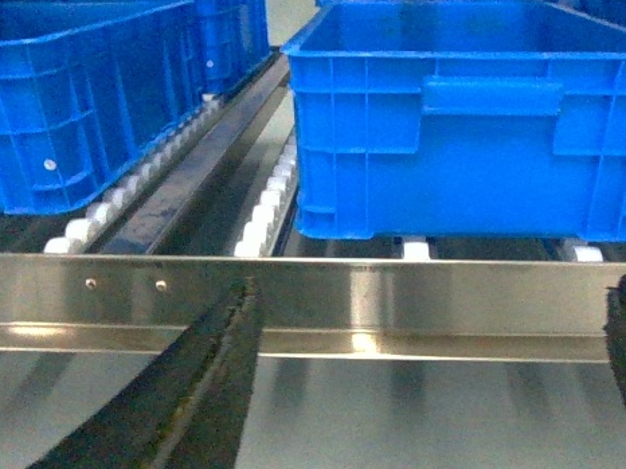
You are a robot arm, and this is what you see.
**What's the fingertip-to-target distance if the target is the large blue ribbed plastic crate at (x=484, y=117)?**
33.8cm.

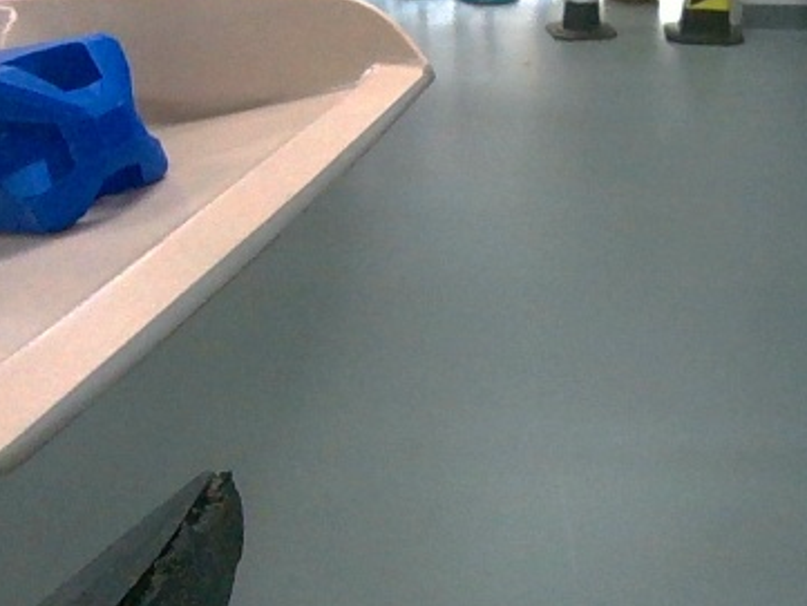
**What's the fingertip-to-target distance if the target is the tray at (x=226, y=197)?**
16.8cm.

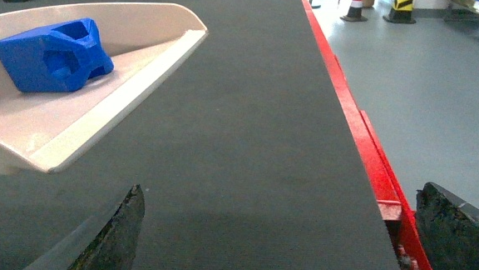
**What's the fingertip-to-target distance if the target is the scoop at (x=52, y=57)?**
23.9cm.

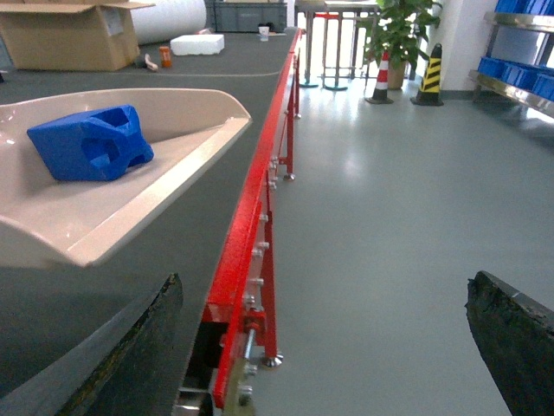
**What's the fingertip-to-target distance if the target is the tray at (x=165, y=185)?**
14.9cm.

